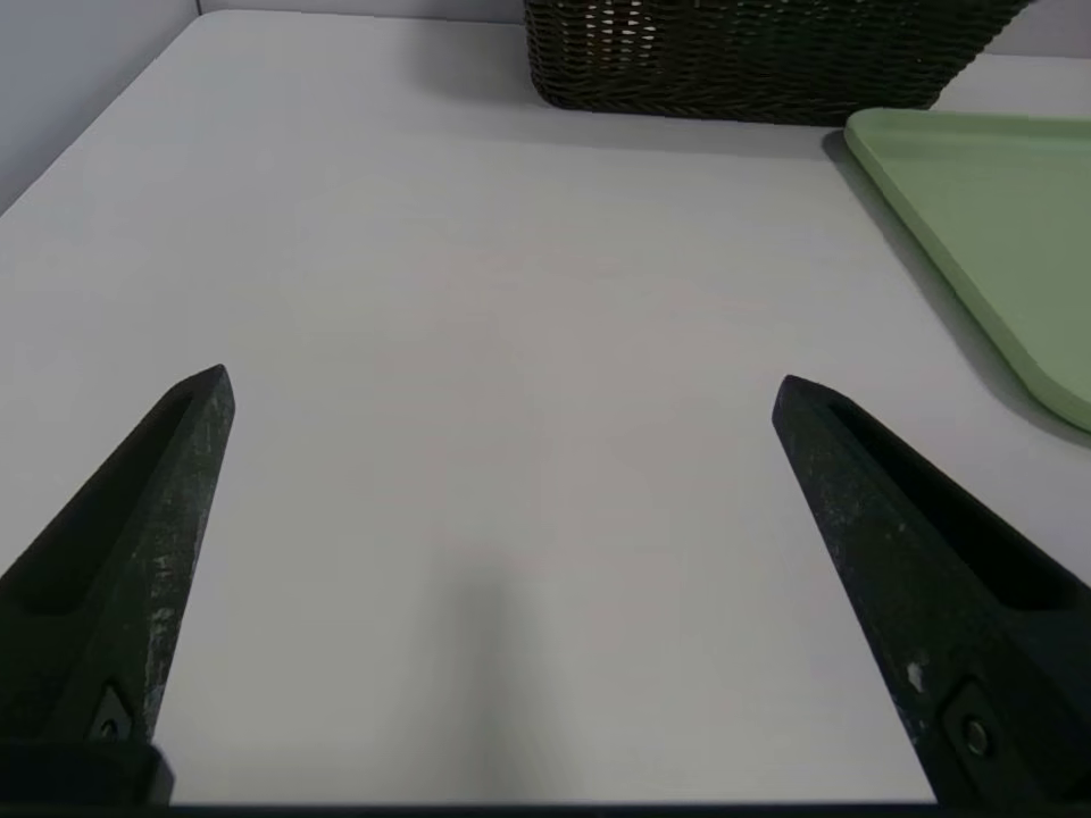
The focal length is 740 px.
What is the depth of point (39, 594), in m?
0.075
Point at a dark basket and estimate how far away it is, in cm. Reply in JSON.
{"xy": [766, 68], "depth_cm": 41.0}
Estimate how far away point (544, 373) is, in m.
0.268
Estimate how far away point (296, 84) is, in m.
0.460
